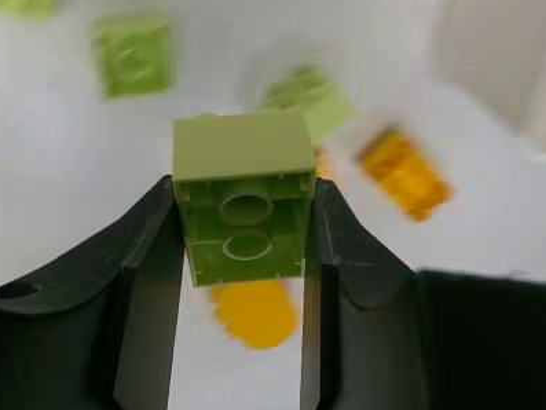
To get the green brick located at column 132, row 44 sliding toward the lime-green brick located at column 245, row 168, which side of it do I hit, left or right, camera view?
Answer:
left
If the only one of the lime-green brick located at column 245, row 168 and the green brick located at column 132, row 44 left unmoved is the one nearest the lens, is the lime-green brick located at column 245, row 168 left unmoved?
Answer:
yes
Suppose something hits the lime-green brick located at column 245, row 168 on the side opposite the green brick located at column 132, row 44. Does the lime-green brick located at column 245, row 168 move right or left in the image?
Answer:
left
